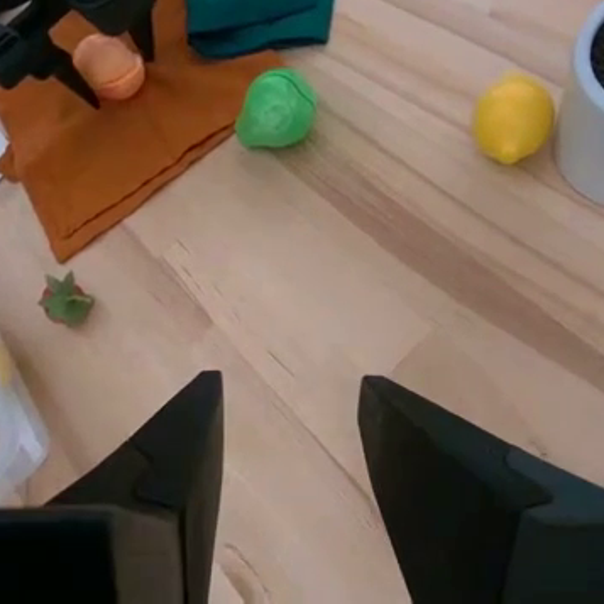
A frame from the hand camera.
> Splitting the image down the middle and listing items per half, on which half's list, right or left, does the yellow lemon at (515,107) not appear?
Left.
> If the photo were cut vertically halfway between the green fruit at (274,122) and the yellow lemon, would the green fruit at (274,122) be on the left or right piece?
Left.
> If this photo were rotated 90 degrees clockwise, would the orange-brown cloth at (93,158) end up nearer the bottom or top?
Top.
